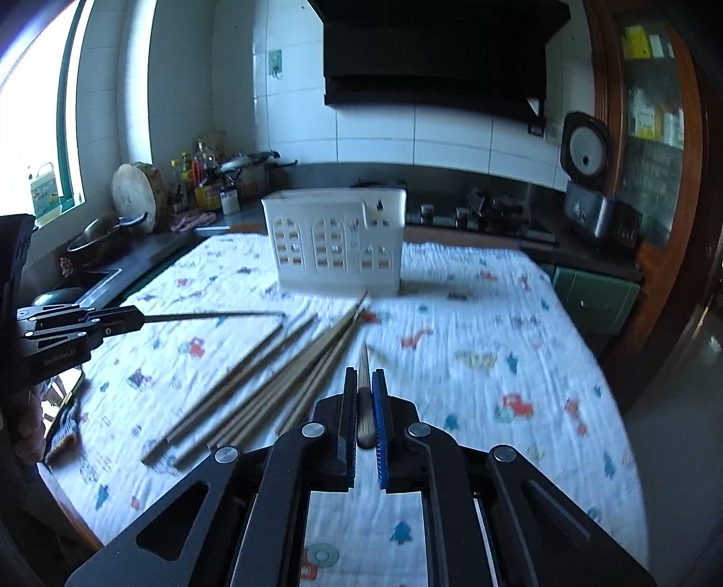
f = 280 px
Would the spot at pixel (598, 297) be farther from the viewpoint than the spot at pixel (312, 501)? (Y/N)

Y

What's the range from the camera to the spot at pixel (165, 393) in centimetres? Answer in a sentence.

The spot at pixel (165, 393) has a depth from the camera of 25 cm.

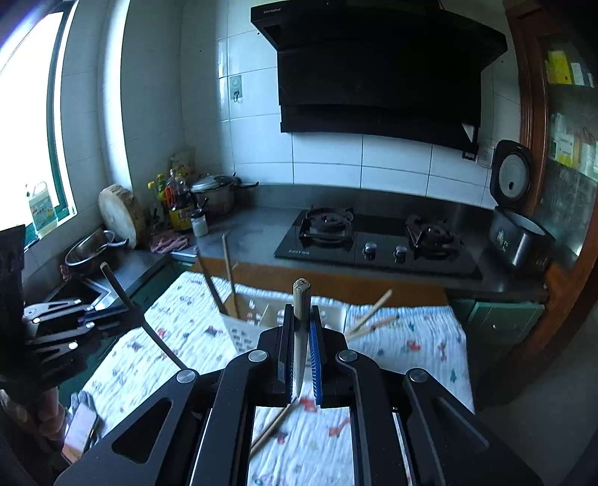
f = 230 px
Would the spot at pixel (495, 219) be farther from the viewpoint than the spot at pixel (180, 381)? (Y/N)

Y

What's the range from the camera to the spot at pixel (186, 403) in centimetres? Answer in a sentence.

The spot at pixel (186, 403) has a depth from the camera of 5 cm.

